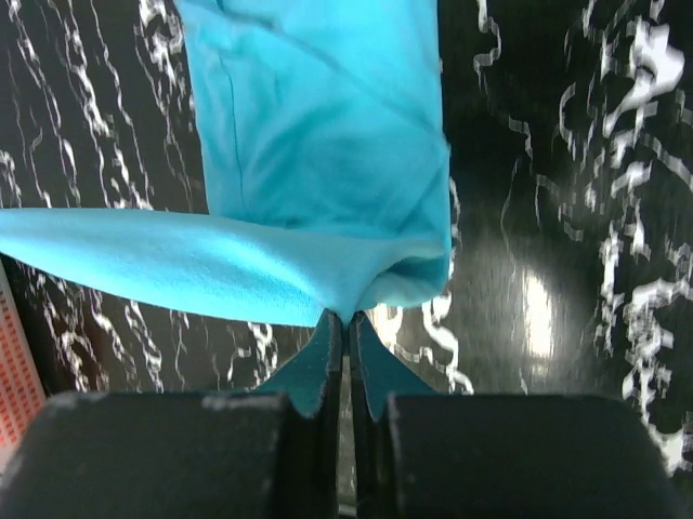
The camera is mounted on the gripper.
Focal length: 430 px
The camera sees the spot at pixel x=501, y=233 at a depth of 0.293 meters.
As the crow flies, the spot at pixel x=232, y=138 to the spot at pixel x=39, y=366 is 0.463 meters.
The spot at pixel x=264, y=102 has a depth from the camera of 0.318 meters.
The estimated depth of the spot at pixel x=232, y=138 from the camera is 0.335 meters.
The estimated depth of the spot at pixel x=99, y=158 from the camera is 0.414 meters.
The distance between the camera and the spot at pixel x=443, y=181 comes out to 0.293 meters.
